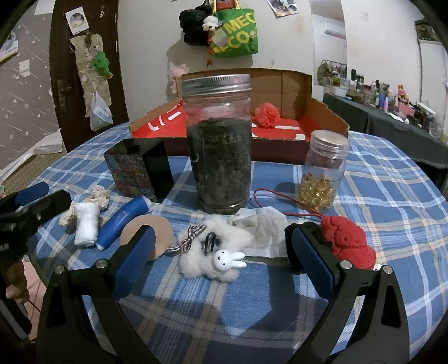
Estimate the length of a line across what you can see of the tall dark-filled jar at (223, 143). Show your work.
Real size ≈ 5.2 cm
Edge pixels: (189, 145), (251, 143)
Size in pixels = √((251 − 189)² + (145 − 143)²) = 62 px
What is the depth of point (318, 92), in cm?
108.1
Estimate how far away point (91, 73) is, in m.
0.901
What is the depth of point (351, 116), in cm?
68.6
